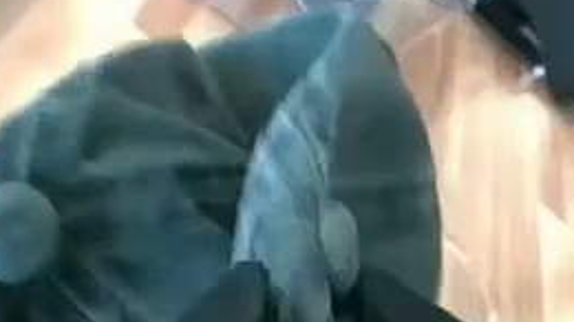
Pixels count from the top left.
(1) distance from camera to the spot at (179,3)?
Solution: 43.7 cm
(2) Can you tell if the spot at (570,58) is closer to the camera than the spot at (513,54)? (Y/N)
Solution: Y
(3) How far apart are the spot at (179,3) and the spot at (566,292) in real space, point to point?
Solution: 35.4 cm
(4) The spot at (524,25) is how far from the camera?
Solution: 71.7 cm
